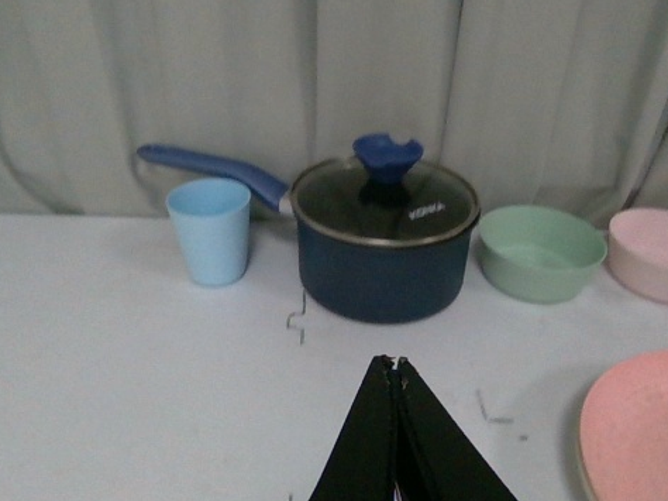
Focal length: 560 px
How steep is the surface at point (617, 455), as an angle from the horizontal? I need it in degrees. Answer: 23
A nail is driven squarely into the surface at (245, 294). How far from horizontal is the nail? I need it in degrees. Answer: 90
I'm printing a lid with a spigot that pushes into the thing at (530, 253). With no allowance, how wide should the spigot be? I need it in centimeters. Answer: 10.6
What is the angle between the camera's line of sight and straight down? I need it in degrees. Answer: 56
